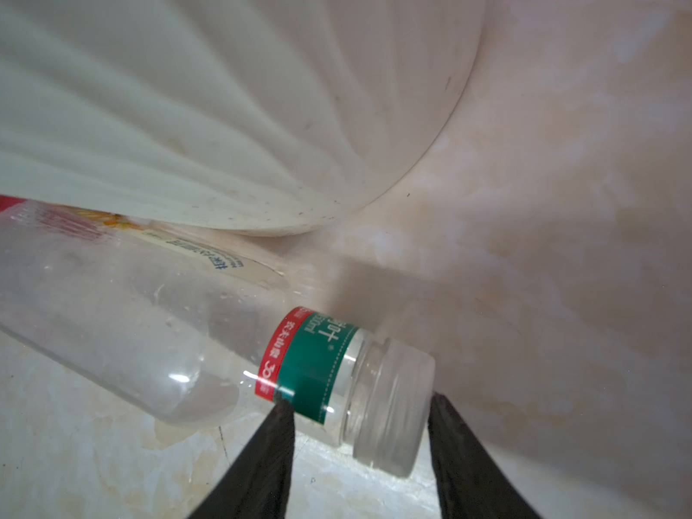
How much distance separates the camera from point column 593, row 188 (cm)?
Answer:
About 11.2 centimeters.
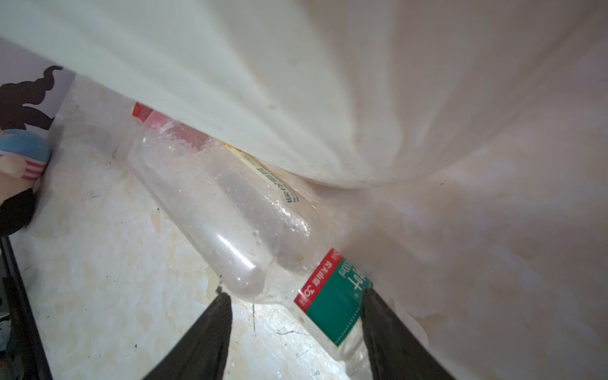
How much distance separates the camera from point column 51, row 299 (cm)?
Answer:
About 29.3 centimeters.
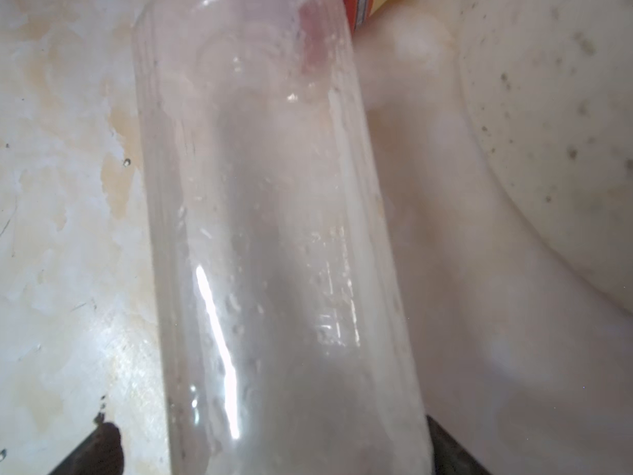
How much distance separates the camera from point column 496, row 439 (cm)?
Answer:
About 12.5 centimeters.
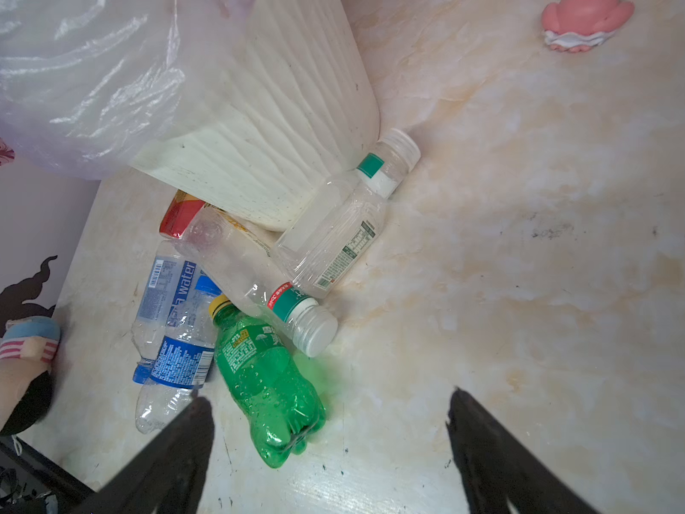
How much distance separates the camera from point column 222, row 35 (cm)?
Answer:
About 14.9 centimeters.
